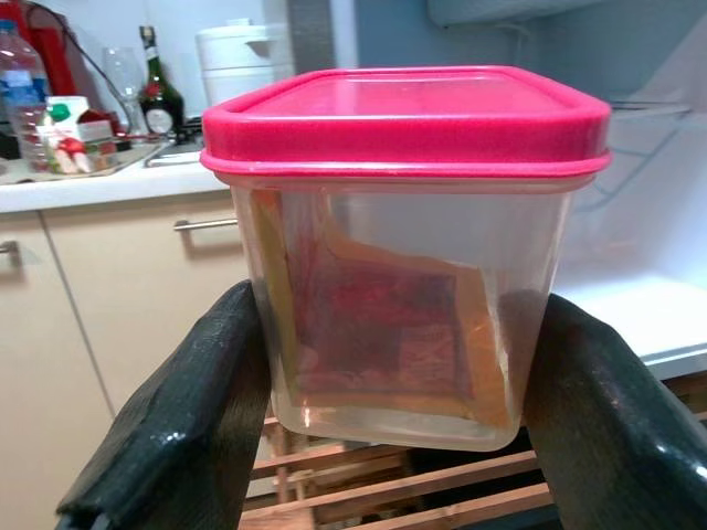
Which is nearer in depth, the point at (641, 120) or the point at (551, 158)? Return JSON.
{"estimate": "point at (551, 158)"}
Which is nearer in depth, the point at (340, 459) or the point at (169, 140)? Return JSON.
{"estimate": "point at (340, 459)"}
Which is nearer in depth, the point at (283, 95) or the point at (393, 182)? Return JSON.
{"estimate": "point at (393, 182)"}
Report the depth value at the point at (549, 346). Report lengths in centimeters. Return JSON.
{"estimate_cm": 8.0}
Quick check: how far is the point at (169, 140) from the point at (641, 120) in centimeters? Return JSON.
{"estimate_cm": 89.2}
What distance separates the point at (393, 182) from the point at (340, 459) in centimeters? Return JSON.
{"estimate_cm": 35.3}
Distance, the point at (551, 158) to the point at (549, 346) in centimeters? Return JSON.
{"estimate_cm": 3.6}
